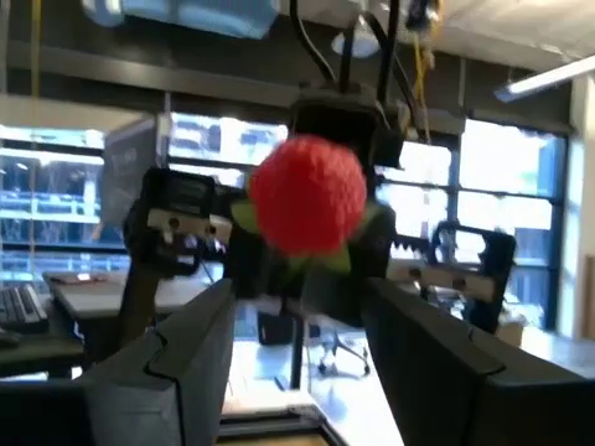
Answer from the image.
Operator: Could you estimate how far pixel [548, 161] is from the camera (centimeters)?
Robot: 465
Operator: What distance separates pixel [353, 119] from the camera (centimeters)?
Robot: 21
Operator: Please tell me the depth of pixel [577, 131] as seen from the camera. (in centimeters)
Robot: 459
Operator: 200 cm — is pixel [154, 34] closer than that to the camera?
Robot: No.
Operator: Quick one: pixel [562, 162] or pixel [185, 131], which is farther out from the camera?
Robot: pixel [562, 162]
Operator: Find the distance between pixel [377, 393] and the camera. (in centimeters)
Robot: 295
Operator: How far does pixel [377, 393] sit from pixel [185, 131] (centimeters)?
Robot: 261
